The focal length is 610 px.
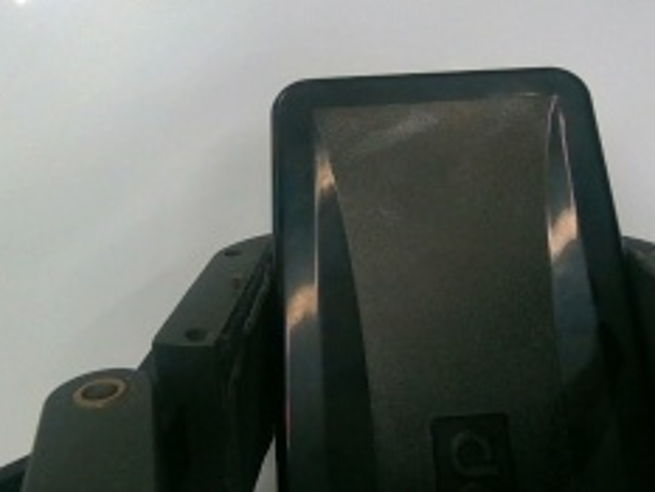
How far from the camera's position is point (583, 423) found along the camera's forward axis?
0.244 feet

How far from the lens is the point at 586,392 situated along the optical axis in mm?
76

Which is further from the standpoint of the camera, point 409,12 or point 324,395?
point 409,12

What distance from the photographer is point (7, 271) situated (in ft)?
0.52

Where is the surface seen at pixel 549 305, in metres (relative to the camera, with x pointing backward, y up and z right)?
(-0.081, -0.008, 0.030)

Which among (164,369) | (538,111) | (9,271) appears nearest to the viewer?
(164,369)

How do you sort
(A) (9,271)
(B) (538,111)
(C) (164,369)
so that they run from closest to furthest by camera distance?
(C) (164,369) → (B) (538,111) → (A) (9,271)

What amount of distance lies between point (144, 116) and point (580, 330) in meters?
0.13

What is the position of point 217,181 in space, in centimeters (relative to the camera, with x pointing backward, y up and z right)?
(-16.2, 1.7, -2.8)

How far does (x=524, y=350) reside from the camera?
0.08 m

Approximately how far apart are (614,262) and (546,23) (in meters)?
0.11

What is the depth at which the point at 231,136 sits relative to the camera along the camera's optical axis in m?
0.17

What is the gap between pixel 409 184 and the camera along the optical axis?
9.0 cm

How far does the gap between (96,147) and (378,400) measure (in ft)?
0.40

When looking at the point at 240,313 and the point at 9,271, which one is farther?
the point at 9,271

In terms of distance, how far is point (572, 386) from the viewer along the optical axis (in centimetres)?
7.6

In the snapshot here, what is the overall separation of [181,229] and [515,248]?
9.7 centimetres

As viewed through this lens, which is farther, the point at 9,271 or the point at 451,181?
the point at 9,271

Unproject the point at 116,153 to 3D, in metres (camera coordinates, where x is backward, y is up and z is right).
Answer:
(-0.167, 0.024, -0.055)

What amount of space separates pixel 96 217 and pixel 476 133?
0.11 m

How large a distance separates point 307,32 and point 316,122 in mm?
89

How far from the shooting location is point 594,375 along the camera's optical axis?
3.03 inches

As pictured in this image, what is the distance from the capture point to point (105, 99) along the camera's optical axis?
0.17 meters
